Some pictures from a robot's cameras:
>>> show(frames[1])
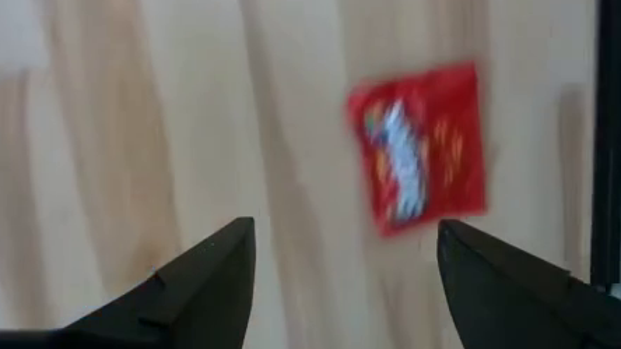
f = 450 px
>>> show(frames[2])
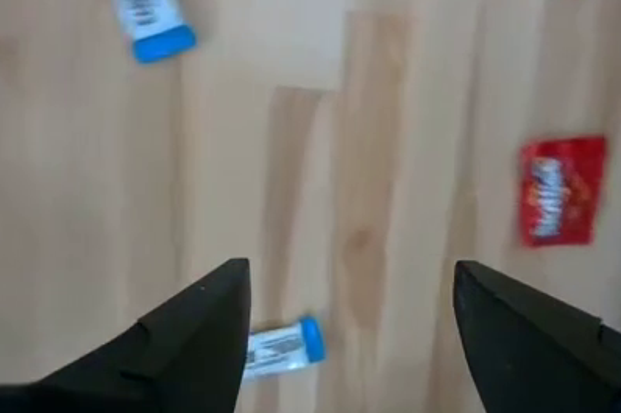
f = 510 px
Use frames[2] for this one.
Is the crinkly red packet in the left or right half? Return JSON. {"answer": "right"}
